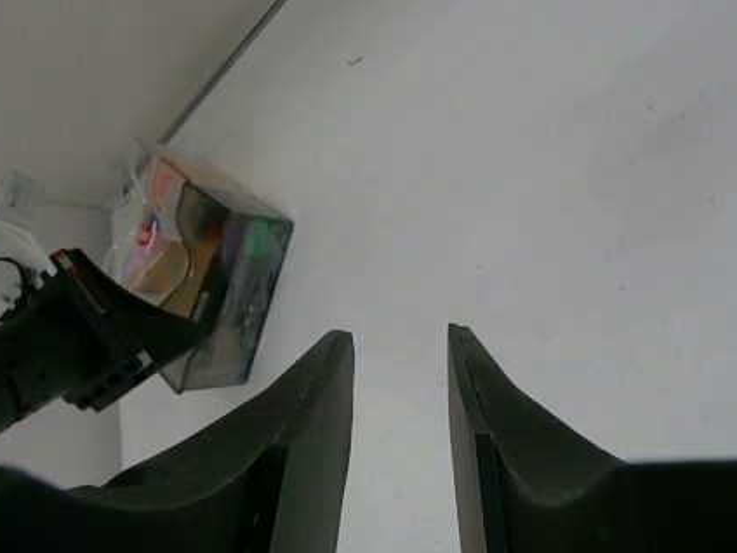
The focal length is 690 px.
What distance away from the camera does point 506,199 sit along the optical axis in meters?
0.39

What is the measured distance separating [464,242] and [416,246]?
44 millimetres

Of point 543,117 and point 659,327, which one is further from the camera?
point 543,117

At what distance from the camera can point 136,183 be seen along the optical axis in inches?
33.06

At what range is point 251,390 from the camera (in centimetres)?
59.1

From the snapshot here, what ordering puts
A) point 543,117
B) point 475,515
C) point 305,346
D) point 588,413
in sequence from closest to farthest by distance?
point 475,515, point 588,413, point 543,117, point 305,346

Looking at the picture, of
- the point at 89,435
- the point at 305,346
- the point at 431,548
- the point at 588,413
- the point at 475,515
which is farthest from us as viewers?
the point at 89,435

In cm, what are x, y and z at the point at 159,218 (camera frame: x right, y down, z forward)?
(-19.3, -5.4, 65.3)

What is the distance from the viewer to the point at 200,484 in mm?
71

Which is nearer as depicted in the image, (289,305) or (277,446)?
(277,446)

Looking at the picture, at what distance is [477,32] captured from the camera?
415 millimetres

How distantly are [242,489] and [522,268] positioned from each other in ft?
1.05

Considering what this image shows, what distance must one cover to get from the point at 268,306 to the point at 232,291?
0.127ft

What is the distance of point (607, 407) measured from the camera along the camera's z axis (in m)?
0.32

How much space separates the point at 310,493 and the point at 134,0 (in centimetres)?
61.6

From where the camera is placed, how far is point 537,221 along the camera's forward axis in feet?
1.20

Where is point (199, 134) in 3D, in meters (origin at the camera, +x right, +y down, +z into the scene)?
(-0.176, -0.148, 0.726)

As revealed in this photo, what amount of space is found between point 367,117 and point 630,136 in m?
0.22

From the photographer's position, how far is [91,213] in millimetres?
956

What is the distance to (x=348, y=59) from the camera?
52.3cm

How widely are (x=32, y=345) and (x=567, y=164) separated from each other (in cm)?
32.2

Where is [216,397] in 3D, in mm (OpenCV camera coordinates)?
(-137, 109, 641)
